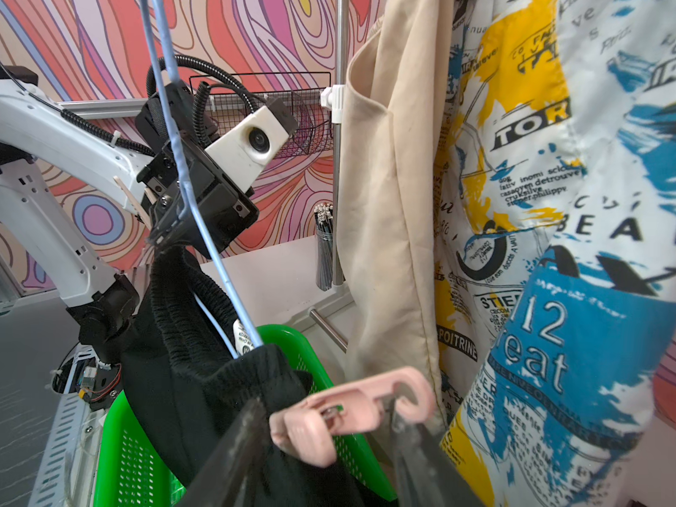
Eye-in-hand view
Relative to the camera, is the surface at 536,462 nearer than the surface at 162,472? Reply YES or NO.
YES

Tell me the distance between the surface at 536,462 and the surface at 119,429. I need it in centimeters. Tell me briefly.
Around 41.1 cm, point to point.

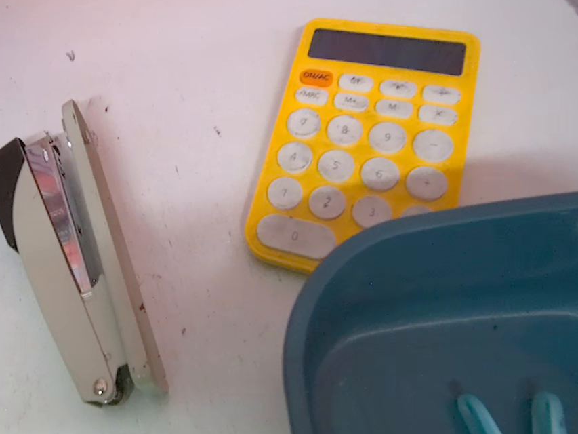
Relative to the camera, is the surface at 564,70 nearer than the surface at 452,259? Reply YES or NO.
NO

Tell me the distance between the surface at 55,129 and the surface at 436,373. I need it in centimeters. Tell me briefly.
Around 23.3 cm, point to point.

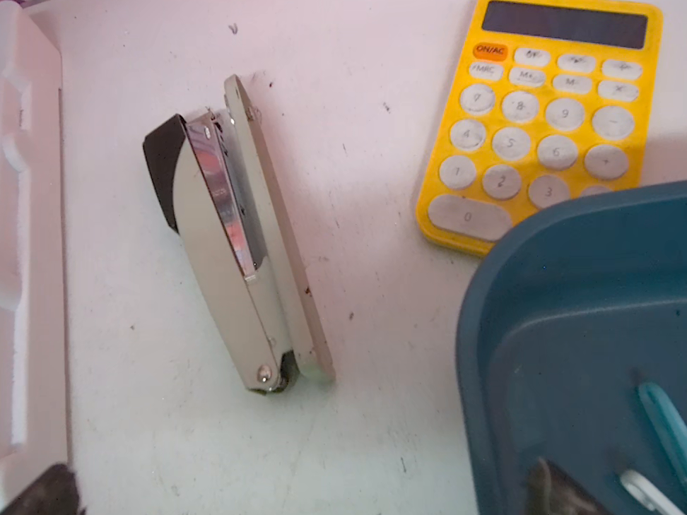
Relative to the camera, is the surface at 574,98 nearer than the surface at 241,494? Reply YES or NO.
NO

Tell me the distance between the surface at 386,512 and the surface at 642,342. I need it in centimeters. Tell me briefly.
Around 11.6 cm, point to point.

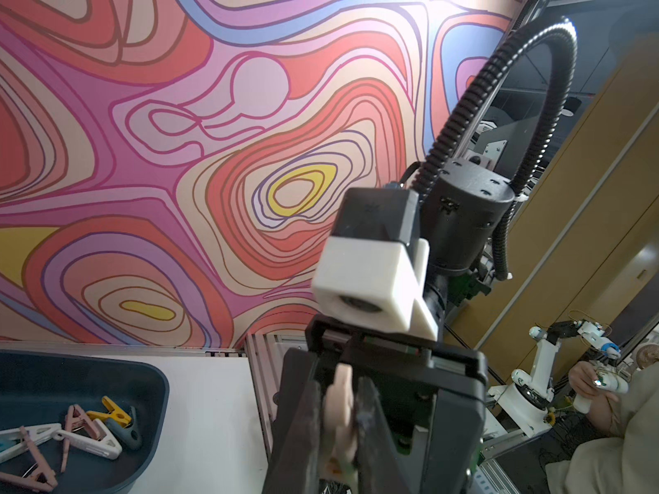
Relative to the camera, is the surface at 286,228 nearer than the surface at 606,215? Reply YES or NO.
YES

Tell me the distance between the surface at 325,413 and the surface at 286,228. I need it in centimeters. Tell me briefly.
Around 50.0 cm, point to point.

